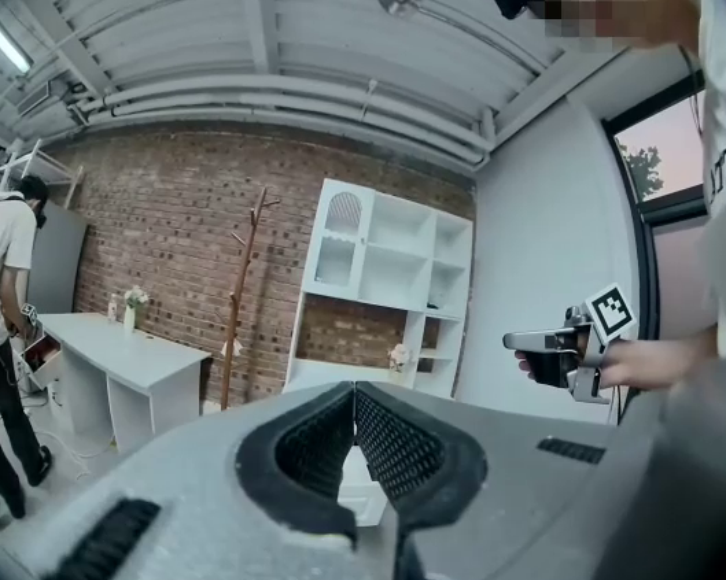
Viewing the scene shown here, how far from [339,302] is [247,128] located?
5.263ft

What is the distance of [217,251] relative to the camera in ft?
3.984

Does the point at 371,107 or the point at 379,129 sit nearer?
the point at 371,107

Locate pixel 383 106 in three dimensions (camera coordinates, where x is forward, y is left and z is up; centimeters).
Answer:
(107.2, -14.8, 119.9)

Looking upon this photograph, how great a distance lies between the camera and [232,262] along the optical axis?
1.238 meters

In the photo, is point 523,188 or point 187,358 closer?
point 187,358

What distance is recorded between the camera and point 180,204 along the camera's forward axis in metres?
1.142

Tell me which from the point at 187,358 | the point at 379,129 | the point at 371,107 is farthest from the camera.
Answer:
the point at 379,129

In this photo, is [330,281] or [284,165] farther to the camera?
[284,165]

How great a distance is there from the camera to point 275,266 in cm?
130.2

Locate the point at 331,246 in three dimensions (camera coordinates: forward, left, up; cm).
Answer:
(109.1, 17.0, 23.8)

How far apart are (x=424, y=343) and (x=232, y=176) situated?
1.891 metres

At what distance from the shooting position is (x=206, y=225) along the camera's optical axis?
1.195 m

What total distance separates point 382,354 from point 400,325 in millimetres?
244

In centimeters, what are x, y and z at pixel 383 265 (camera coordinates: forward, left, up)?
(138.2, -13.9, 16.7)

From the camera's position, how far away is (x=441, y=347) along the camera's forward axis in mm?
1395

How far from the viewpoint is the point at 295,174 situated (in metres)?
1.346

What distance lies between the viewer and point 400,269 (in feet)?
4.614

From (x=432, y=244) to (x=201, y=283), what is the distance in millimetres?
1551

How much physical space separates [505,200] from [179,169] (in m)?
2.610

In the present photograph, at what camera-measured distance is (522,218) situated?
4.094 feet

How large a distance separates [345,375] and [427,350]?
1.913 feet

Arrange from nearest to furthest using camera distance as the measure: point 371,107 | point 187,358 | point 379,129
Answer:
point 187,358 → point 371,107 → point 379,129
